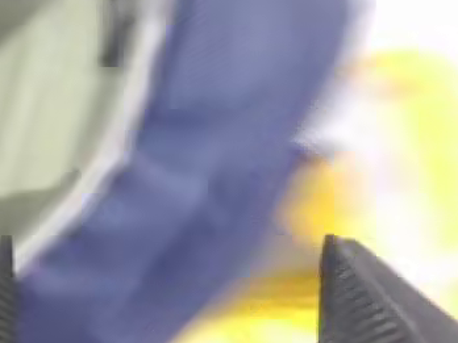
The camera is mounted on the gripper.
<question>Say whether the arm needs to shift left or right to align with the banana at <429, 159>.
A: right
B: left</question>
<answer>A</answer>
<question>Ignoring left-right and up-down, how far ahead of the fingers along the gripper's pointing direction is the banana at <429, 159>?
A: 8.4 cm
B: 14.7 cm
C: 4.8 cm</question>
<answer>A</answer>
